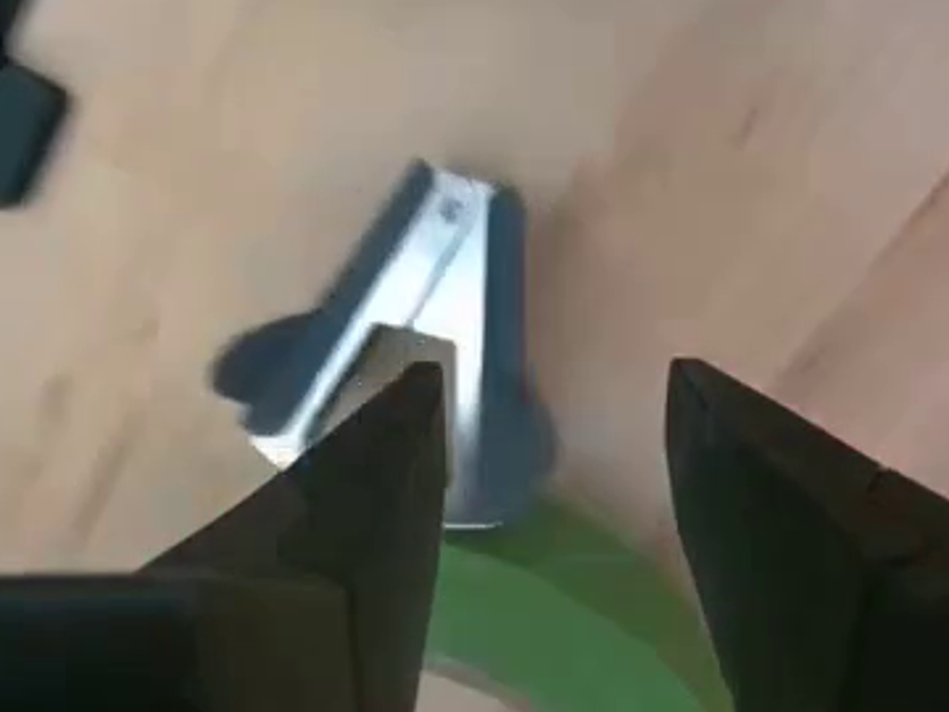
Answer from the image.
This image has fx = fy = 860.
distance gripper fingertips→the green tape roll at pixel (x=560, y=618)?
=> I'd put it at 4.0 centimetres.
